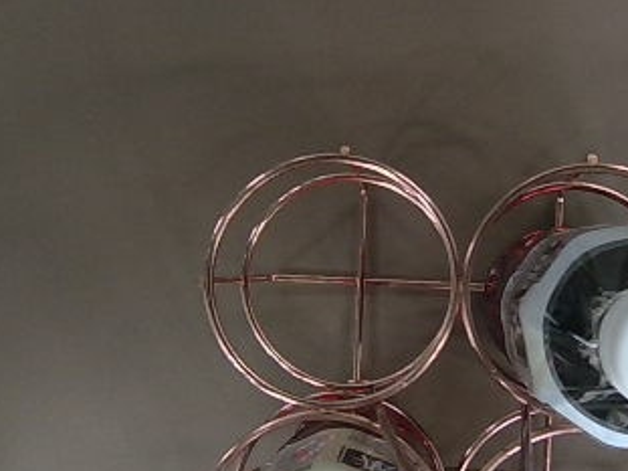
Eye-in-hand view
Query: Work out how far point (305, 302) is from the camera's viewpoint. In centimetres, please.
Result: 43.9 centimeters
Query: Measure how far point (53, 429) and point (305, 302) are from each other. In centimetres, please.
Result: 13.7 centimeters
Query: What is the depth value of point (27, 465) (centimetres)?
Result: 46.2 centimeters
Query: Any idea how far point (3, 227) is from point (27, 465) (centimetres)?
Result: 11.5 centimeters
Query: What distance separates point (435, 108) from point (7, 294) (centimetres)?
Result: 22.1 centimeters
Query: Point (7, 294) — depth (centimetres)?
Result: 46.4 centimeters
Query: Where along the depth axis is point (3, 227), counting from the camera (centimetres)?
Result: 46.5 centimeters
